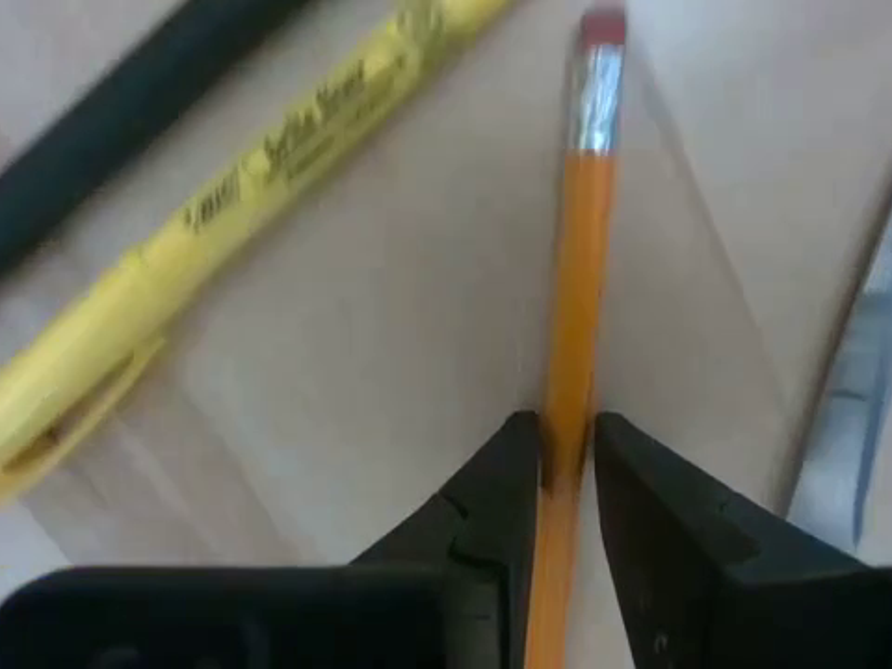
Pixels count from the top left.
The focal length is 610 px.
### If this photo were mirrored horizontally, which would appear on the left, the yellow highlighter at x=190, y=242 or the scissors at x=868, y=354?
the scissors

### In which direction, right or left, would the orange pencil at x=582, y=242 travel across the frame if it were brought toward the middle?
left

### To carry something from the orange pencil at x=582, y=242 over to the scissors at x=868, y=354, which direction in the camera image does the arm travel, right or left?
right

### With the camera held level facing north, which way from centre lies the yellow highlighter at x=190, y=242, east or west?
west

